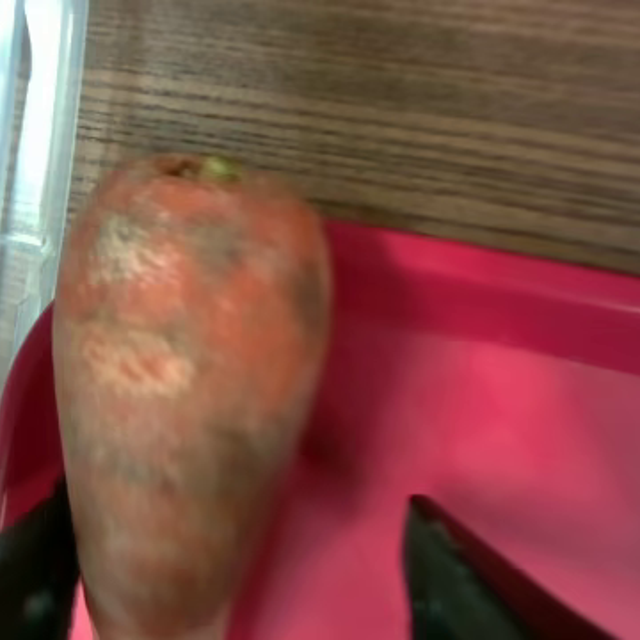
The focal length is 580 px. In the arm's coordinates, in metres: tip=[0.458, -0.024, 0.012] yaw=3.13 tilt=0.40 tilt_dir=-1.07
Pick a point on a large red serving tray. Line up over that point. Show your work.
Large red serving tray: at (575, 399)
Going straight down, the gripper lands at: (237, 525)
Gap right in the picture ≈ 0.057 m
Gap up in the picture ≈ 0.021 m
Picture right, in the arm's axes = (cos(yaw), sin(yaw)) = (cos(3.13), sin(3.13)) = (-1.000, 0.012)
Picture up, in the arm's axes = (-sin(yaw), cos(yaw)) = (-0.012, -1.000)
Move = gap right * picture right + gap up * picture up = 0.057 * (-1.000, 0.012) + 0.021 * (-0.012, -1.000) = (-0.057, -0.020) m
Target = tip + move = (0.458, -0.024) + (-0.057, -0.020) = (0.401, -0.044) m
Length of the move = sqrt((-0.057)^2 + (-0.020)^2) = 0.060 m
Lined up before moving (within 0.02 m)? 0.060 >= 0.02, so no
